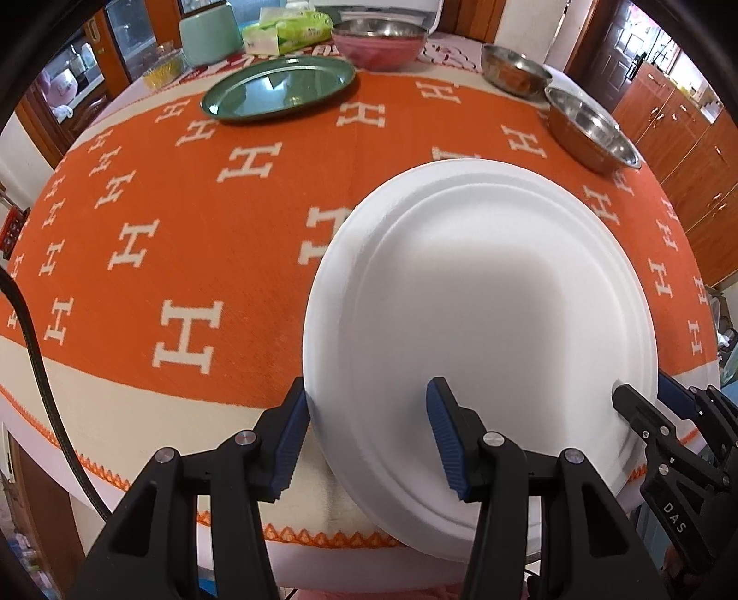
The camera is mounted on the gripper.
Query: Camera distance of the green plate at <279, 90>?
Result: About 0.233m.
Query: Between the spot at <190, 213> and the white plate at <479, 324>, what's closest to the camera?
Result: That would be the white plate at <479, 324>.
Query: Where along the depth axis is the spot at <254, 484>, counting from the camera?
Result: It's roughly 0.063m from the lens.
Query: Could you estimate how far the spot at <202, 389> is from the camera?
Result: 0.136m, roughly.
